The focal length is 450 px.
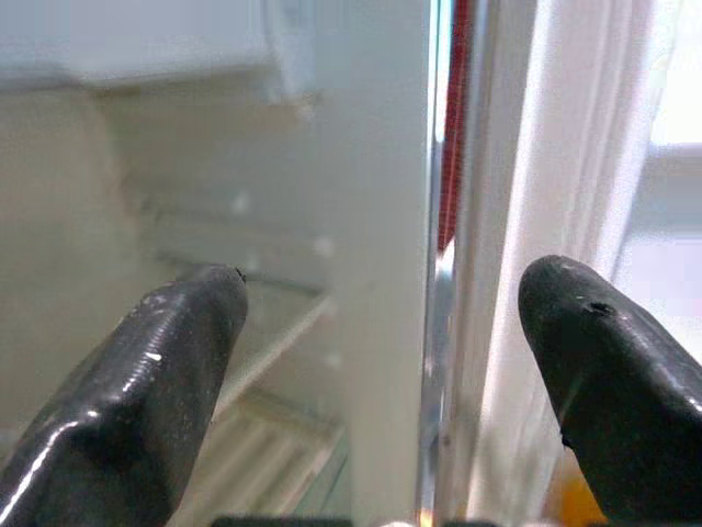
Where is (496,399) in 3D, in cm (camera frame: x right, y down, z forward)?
(11.9, 11.3, 37.0)

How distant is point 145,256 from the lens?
48.8 centimetres

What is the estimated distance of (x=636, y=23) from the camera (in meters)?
0.19

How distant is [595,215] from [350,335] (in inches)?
9.49

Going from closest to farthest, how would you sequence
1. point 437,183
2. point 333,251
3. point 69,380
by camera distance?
point 69,380
point 437,183
point 333,251

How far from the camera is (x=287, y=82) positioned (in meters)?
0.29

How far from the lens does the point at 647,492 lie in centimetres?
6.3

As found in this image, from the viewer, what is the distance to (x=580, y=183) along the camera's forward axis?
0.790 feet

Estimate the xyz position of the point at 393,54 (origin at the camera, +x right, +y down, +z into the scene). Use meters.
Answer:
(0.025, -0.129, 0.274)

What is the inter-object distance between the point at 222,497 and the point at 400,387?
0.19 m

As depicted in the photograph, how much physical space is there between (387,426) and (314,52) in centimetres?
35.8

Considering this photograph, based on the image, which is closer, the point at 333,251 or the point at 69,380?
the point at 69,380

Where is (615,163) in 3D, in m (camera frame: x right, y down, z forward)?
(0.129, -0.049, 0.217)

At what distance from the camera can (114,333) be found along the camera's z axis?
69 millimetres

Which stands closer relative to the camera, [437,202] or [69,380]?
[69,380]

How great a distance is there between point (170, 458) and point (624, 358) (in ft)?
0.23

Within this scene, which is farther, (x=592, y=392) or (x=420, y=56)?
(x=420, y=56)

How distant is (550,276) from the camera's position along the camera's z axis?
9.2cm

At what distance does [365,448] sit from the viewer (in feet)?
1.63

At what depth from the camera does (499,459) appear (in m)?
0.40

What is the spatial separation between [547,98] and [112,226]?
41.3 centimetres

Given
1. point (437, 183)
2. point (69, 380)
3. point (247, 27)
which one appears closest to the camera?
point (69, 380)

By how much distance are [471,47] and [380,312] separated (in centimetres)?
21.9
